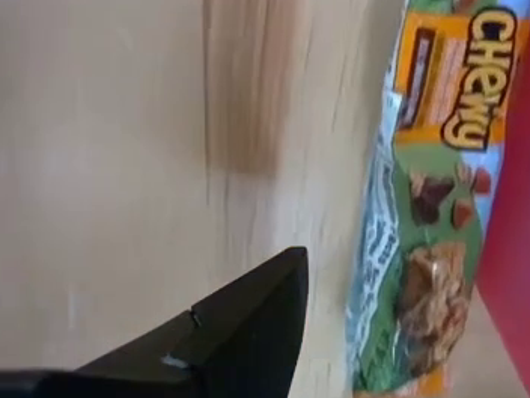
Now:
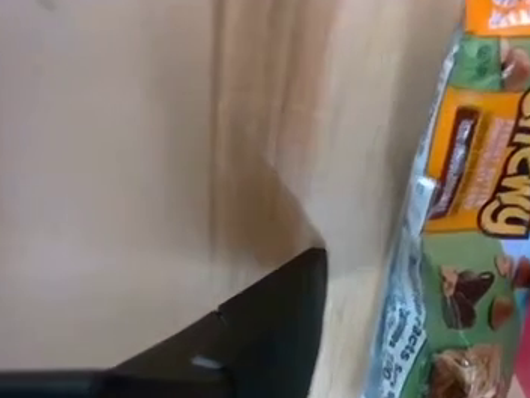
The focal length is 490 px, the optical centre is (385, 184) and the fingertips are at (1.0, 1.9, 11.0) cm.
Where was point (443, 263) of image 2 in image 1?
[411, 168]
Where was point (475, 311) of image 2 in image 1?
[438, 210]
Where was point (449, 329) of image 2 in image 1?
[417, 227]
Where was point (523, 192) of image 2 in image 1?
[479, 109]
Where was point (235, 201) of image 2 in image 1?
[225, 120]
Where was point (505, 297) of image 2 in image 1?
[465, 200]
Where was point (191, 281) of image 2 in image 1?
[194, 193]
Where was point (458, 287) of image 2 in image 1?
[424, 189]
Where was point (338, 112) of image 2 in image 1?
[311, 37]
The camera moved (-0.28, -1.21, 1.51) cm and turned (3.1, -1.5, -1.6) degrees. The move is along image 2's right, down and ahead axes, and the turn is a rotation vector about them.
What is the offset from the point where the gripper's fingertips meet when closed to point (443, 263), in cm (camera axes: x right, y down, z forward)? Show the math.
Match in image 1: (411, 168)
Lens distortion: small
With the camera's turn undone = (411, 168) rotated by (-3.1, 1.5, 1.6) degrees = (424, 195)
Disparity in y = 195 − 263 = -68 px
Pixels from centre = 195 − 184 = 11 px
Depth = (focal length × move down − pixels from centre × move ahead) / disparity = (490 × (-1.21) − 11 × 1.51) / (-68) = (-592.9 − 16.61) / (-68) = -609.51 / (-68) = 9.0 cm
Right of the camera = (x − centre x) × depth / focal length = (443 − 385) × 9.0 / 490 = 1.1 cm
Down from the camera = (y − centre y) × depth / focal length = (263 − 184) × 9.0 / 490 = 1.5 cm
From the fingertips = (right, down, depth) − fingertips = (1.1, 1.5, 9.0) − (1.0, 1.9, 11.0) = (0.1, -0.4, -2.0) cm
Between the fingers? maybe
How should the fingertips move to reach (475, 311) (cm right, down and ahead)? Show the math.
Match in image 1: (438, 210)
Lens distortion: small
With the camera's turn undone = (438, 210) rotated by (-3.1, 1.5, 1.6) degrees = (450, 238)
Disparity in y = 238 − 311 = -73 px
Pixels from centre = 238 − 184 = 54 px
Depth = (focal length × move down − pixels from centre × move ahead) / disparity = (490 × (-1.21) − 54 × 1.51) / (-73) = (-592.9 − 81.54) / (-73) = -674.44 / (-73) = 9.2 cm
Right of the camera = (x − centre x) × depth / focal length = (475 − 385) × 9.2 / 490 = 1.7 cm
Down from the camera = (y − centre y) × depth / focal length = (311 − 184) × 9.2 / 490 = 2.4 cm
From the fingertips = (right, down, depth) − fingertips = (1.7, 2.4, 9.2) − (1.0, 1.9, 11.0) = (0.7, 0.5, -1.8) cm
Between the fingers? yes
